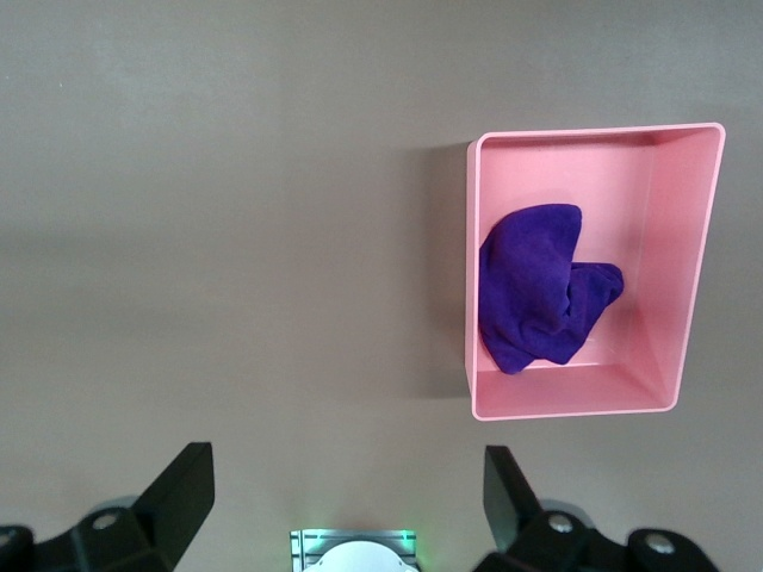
cloth visible = yes
